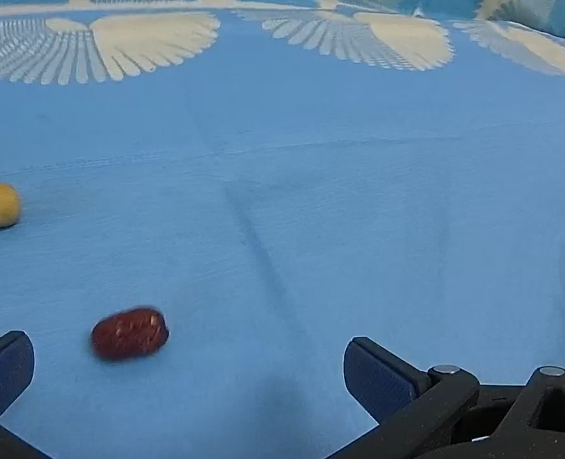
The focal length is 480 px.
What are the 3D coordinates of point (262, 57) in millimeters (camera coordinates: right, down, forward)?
(-14, -154, 412)

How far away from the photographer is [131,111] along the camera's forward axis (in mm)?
317

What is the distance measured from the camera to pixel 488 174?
1.115ft

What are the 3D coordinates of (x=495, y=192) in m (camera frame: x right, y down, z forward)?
(0.157, -0.026, 0.325)

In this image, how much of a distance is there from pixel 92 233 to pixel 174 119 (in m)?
0.119

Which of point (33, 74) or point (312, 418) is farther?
point (33, 74)

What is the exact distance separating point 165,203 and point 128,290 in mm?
64

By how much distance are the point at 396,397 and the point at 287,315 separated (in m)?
0.113

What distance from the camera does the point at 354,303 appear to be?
0.750 feet

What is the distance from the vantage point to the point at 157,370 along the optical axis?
18.3cm

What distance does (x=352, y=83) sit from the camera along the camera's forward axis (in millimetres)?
406

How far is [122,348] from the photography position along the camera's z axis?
178 mm

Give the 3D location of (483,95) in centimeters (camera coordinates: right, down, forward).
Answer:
(21.1, -13.3, 44.9)

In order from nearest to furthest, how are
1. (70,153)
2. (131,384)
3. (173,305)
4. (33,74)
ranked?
(131,384)
(173,305)
(70,153)
(33,74)

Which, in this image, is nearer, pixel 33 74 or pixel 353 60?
pixel 33 74

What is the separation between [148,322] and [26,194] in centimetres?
12.2

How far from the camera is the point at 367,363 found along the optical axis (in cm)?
12.4

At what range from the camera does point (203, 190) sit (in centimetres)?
26.9

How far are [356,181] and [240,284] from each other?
0.378ft

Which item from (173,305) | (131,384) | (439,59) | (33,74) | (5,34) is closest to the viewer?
(131,384)

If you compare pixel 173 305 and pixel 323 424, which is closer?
pixel 323 424

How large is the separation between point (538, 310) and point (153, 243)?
0.713 feet

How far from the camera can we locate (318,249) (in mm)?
251
